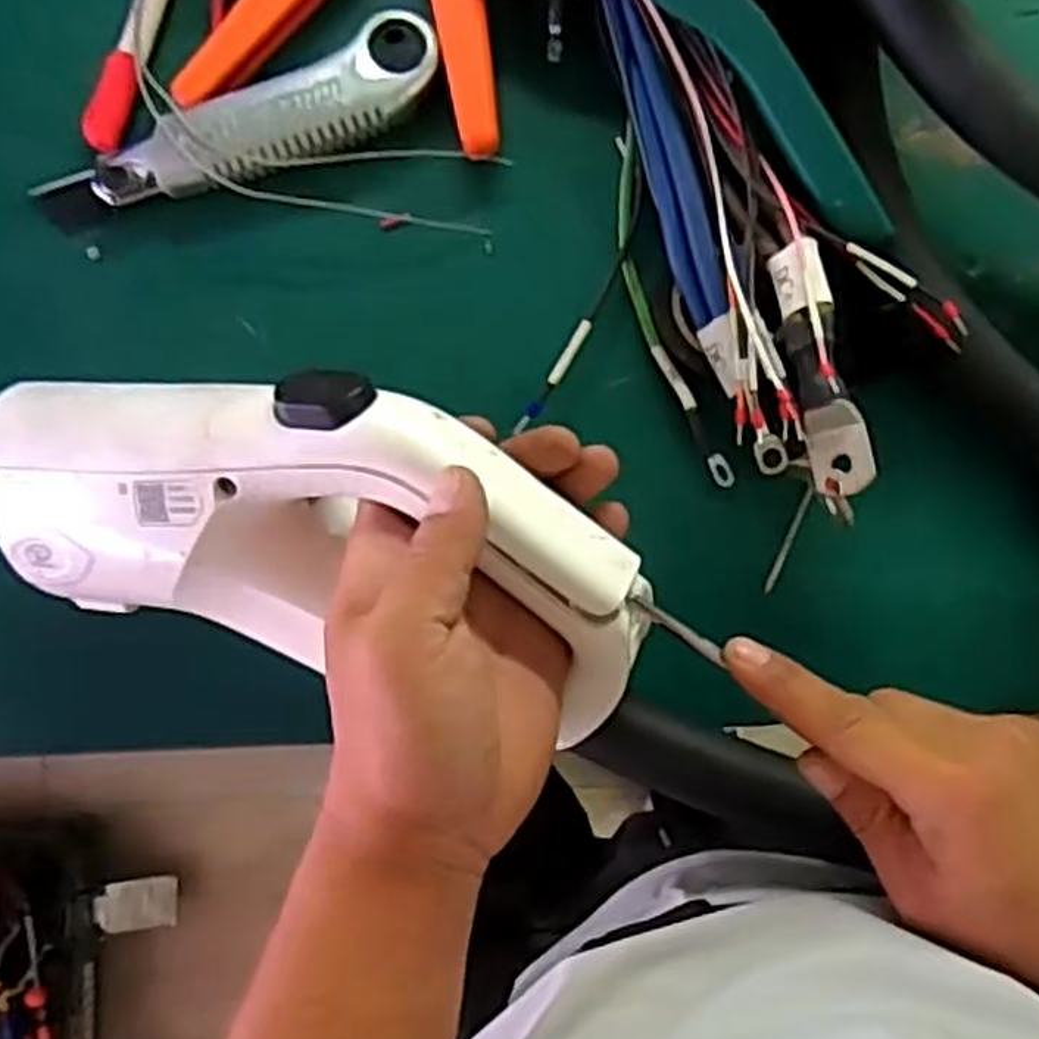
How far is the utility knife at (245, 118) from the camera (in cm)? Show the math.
Opposite edges: (37, 199), (425, 17)
Actual size across the view ~ 17.7 cm
Apparent size = sqrt((425 - 37)**2 + (199 - 17)**2) = 429 px
Focal length ~ 1020 px
Distance from the camera = focal length * actual size / apparent size = 1020 * 17.7 / 429 = 42.1 cm
